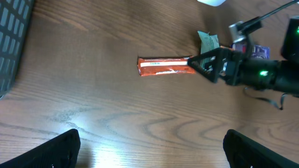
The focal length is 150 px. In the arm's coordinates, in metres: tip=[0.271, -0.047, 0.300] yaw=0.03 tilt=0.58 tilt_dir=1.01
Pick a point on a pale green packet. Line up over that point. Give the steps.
Pale green packet: pixel (208, 41)
Where the gripper would land: (108, 99)
Gap right in the image: about 0.279 m
Gap up in the image: about 0.169 m
Image right, in the arm's axes = (cos(yaw), sin(yaw)) = (cos(0.03), sin(0.03)) = (1.000, 0.030)
Image up, in the arm's axes = (-sin(yaw), cos(yaw)) = (-0.030, 1.000)
Move = gap right * image right + gap up * image up = 0.279 * (1.000, 0.030) + 0.169 * (-0.030, 1.000) = (0.274, 0.177) m
Goal = tip + move = (0.271, -0.047) + (0.274, 0.177) = (0.545, 0.130) m
Distance to move = sqrt(0.274^2 + 0.177^2) = 0.326 m
Lined up to begin with (within 0.02 m)? 0.326 >= 0.02, so no
